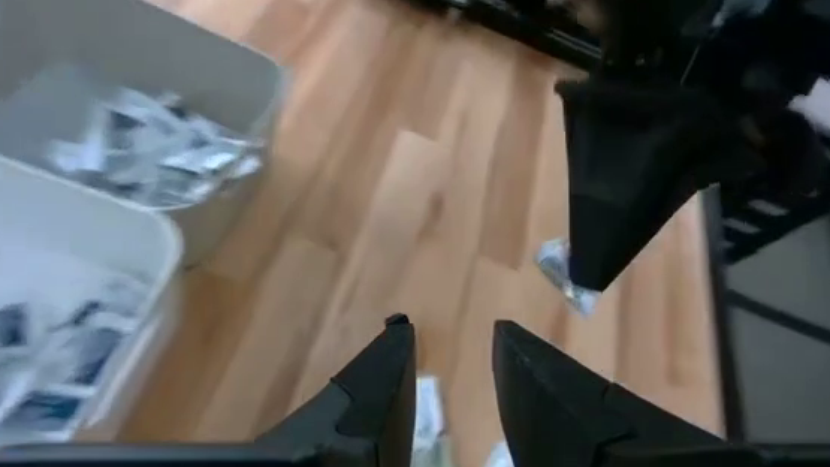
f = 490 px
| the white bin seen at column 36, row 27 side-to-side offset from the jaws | 0.273 metres left |
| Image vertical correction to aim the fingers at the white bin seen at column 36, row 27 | up |
